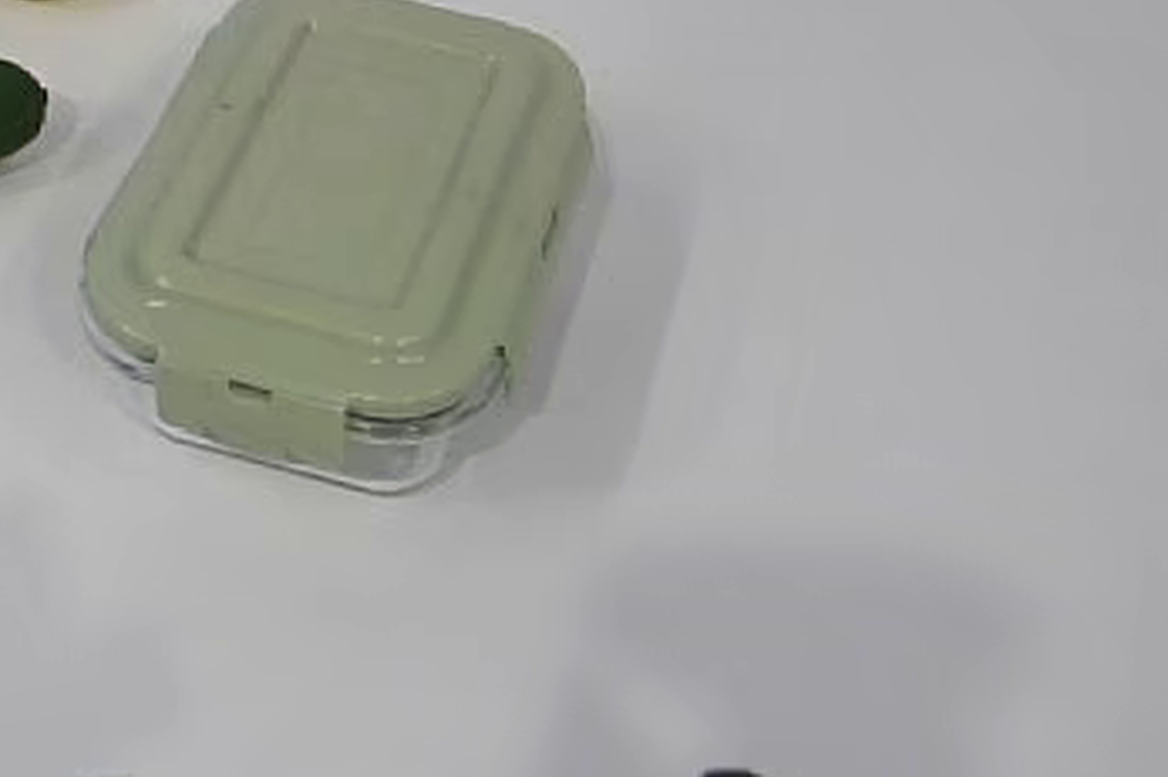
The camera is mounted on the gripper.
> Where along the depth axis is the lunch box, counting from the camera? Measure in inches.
15.3
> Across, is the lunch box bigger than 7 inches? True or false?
False
